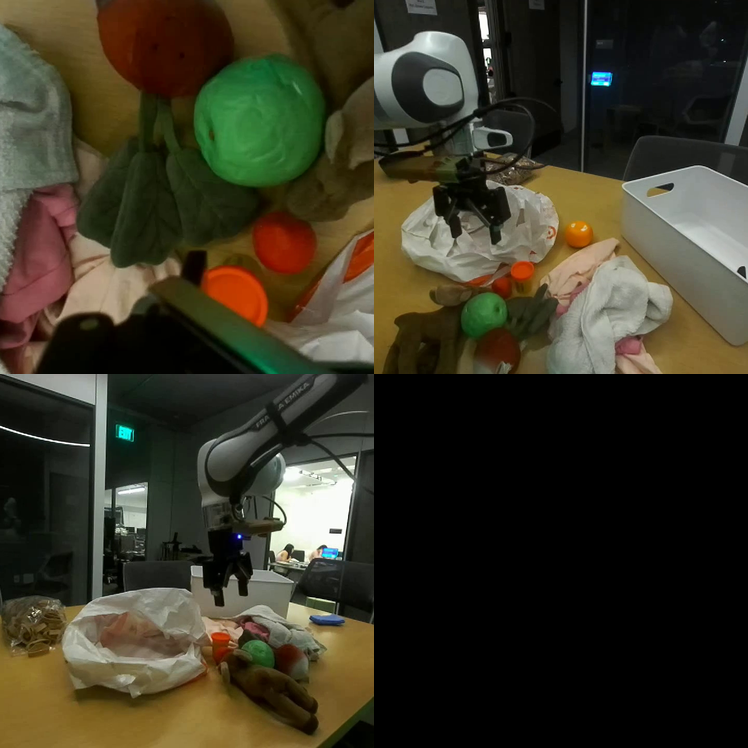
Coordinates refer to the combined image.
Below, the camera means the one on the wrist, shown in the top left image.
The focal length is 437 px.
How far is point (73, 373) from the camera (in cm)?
8.5
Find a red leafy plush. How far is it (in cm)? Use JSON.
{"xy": [164, 42], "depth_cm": 25.4}
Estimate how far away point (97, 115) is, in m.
0.33
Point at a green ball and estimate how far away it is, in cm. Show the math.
Position in the image: (260, 120)
Edges: (194, 132), (325, 112)
Size in pixels = sqrt((325 - 194)**2 + (132 - 112)**2) = 133 px
Real size ~ 7.9 cm
Depth = focal length * real size / size in pixels = 437 * 7.9 / 133 = 26.0 cm
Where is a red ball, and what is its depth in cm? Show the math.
Position in the image: (284, 243)
Edges: (253, 227), (312, 259)
Size in pixels = sqrt((312 - 253)**2 + (259 - 227)**2) = 67 px
Real size ~ 4.8 cm
Depth = focal length * real size / size in pixels = 437 * 4.8 / 67 = 31.3 cm
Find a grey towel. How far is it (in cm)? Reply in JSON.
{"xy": [9, 132], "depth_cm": 27.3}
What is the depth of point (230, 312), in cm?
10.2
